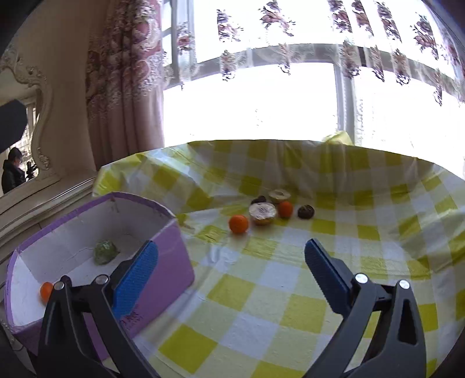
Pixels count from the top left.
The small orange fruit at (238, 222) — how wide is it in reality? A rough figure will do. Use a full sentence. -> The estimated width of the small orange fruit at (238, 222) is 4 centimeters.
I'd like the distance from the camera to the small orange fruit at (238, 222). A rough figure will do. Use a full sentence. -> In this image, the depth of the small orange fruit at (238, 222) is roughly 37 centimeters.
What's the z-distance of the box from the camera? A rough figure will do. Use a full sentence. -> From the viewpoint of this photo, the box is 36 centimeters away.
